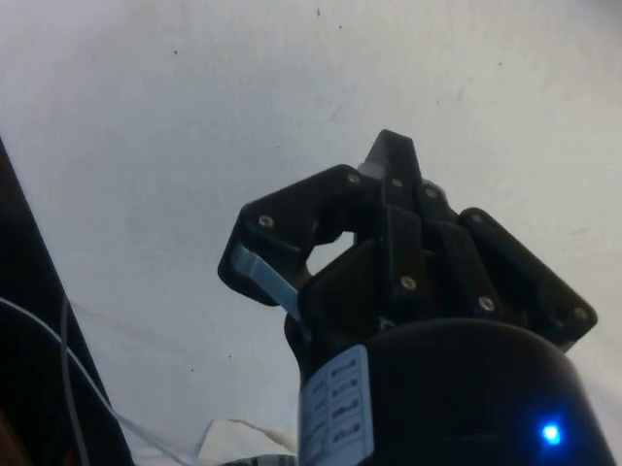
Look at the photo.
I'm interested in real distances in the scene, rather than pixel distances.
From pixel [184, 280] to pixel [22, 323] it is 0.306 metres.
The distance between the camera and pixel [22, 331] comes out to 0.804 metres.
The depth at pixel [308, 74] is 0.466 metres.
The distance from pixel [22, 331] to pixel [308, 74] is 0.572 metres.
The camera sees pixel [570, 167] at a depth of 0.504 metres.
